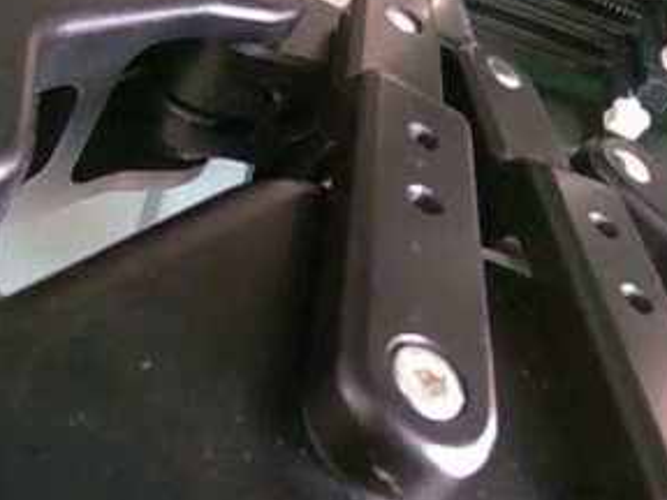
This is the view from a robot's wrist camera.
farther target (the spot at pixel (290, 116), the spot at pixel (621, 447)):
the spot at pixel (290, 116)
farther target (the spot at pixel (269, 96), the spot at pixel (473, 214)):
the spot at pixel (269, 96)
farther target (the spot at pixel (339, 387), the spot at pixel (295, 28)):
the spot at pixel (295, 28)
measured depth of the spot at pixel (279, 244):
7.7 centimetres
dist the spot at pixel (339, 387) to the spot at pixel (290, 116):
5.3 centimetres
